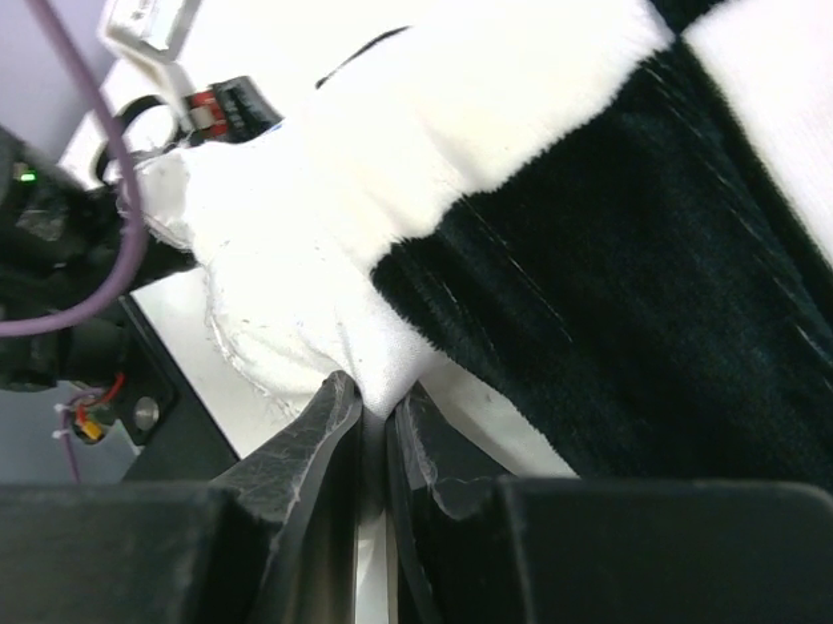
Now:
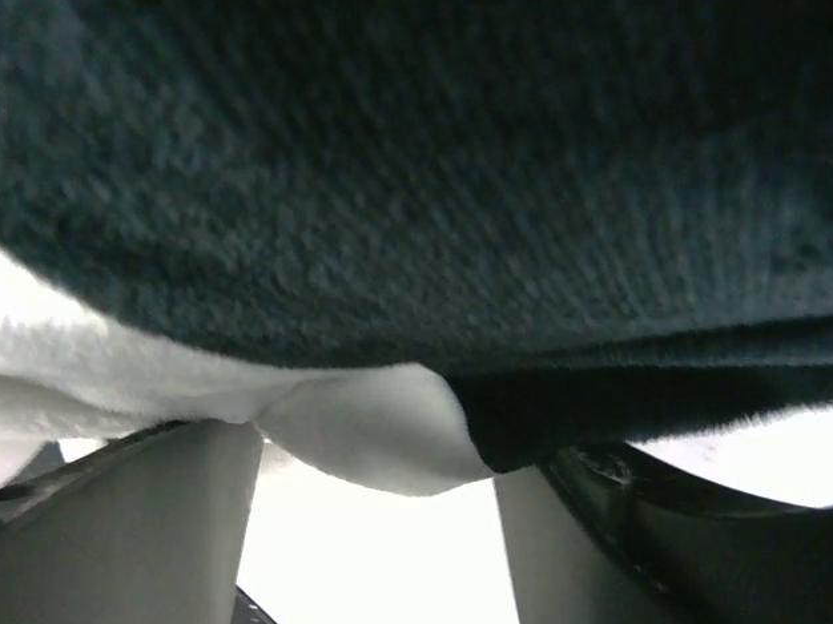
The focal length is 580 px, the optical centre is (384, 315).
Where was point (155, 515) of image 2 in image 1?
on the gripper
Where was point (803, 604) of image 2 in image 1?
on the gripper
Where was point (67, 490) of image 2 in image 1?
on the gripper
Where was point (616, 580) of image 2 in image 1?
on the gripper
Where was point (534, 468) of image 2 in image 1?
on the gripper
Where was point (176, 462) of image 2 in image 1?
on the gripper
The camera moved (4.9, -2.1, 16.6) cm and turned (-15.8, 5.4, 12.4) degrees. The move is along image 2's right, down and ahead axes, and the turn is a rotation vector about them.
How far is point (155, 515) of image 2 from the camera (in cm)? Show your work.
Match in image 1: it moves with the camera, so can't triangulate
Depth by eye: about 7.9 cm
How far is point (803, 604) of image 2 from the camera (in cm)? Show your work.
Match in image 1: it moves with the camera, so can't triangulate
Depth by eye: about 4.4 cm
